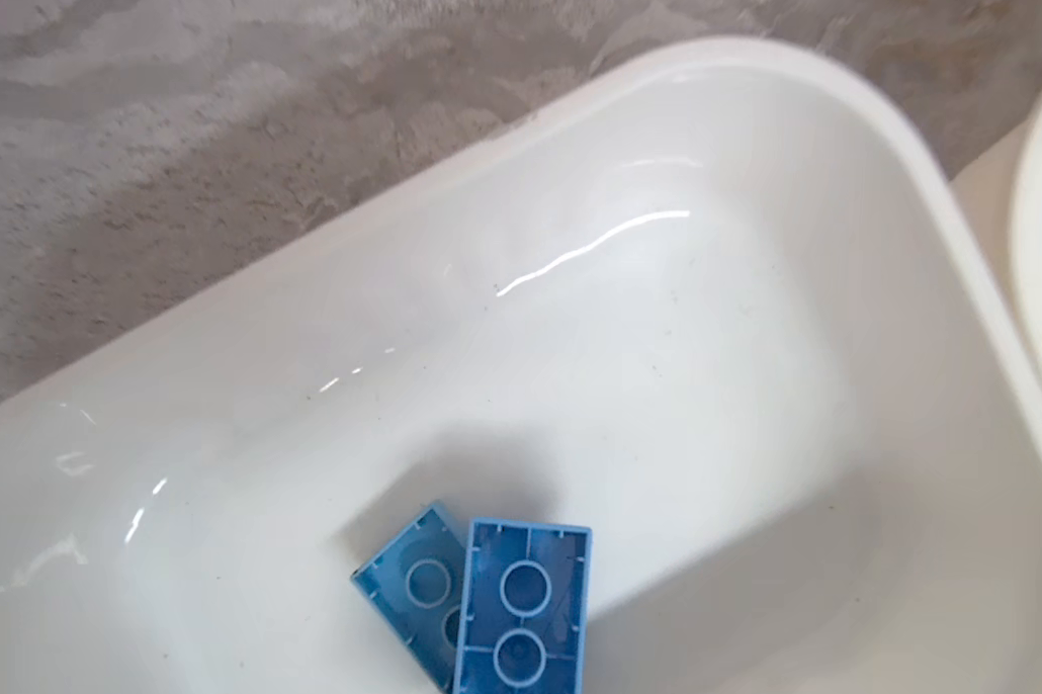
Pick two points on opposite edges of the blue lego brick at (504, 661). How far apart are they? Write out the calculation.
Actual size ≈ 3.2 cm
Endpoints: (456, 658), (582, 668)
Size in pixels = √((582 - 456)² + (668 - 658)²) = 126 px
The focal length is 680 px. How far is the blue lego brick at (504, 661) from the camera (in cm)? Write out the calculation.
Distance from the camera = focal length × actual size / size in pixels = 680 × 3.2 / 126 = 17.3 cm
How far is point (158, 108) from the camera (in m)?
0.203
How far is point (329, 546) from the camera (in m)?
0.202
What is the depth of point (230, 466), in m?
0.200
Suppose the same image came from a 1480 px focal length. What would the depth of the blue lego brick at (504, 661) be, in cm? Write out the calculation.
Distance from the camera = focal length × actual size / size in pixels = 1480 × 3.2 / 126 = 37.6 cm
